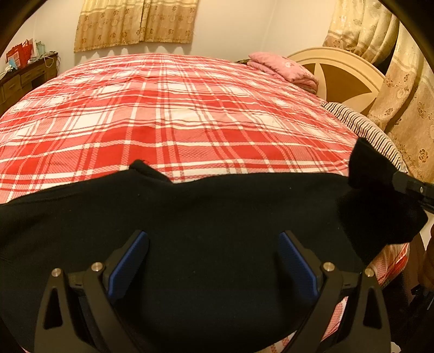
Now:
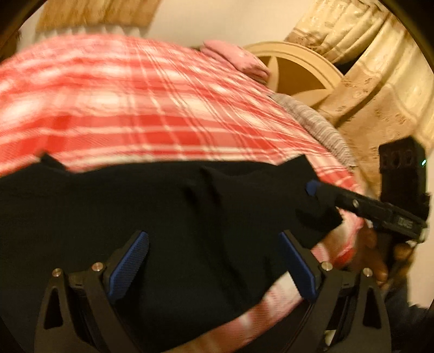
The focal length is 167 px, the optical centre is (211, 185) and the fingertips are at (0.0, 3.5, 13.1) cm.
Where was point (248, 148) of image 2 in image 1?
[320, 160]
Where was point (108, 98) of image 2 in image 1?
[185, 113]
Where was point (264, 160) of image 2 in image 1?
[334, 172]
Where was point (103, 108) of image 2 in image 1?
[184, 123]
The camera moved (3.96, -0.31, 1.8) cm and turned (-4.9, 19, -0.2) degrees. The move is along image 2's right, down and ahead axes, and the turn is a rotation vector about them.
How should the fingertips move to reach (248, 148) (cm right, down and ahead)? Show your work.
In image 1: (320, 160)
Lens distortion: too large to triangulate
Depth: about 27.1 cm
Right of the camera: about 6.2 cm
Down from the camera: about -6.2 cm
From the fingertips = (right, down, depth) - fingertips = (6.2, -6.2, 27.1) - (0.0, 3.5, 13.1) = (6.2, -9.7, 14.0) cm
Between the fingers? no
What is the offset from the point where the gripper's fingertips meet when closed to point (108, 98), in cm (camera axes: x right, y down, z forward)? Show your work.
In image 1: (185, 113)
Lens distortion: too large to triangulate
Depth: about 19.4 cm
Right of the camera: about -16.0 cm
Down from the camera: about -13.3 cm
From the fingertips = (right, down, depth) - fingertips = (-16.0, -13.3, 19.4) - (0.0, 3.5, 13.1) = (-16.0, -16.8, 6.3) cm
Between the fingers? no
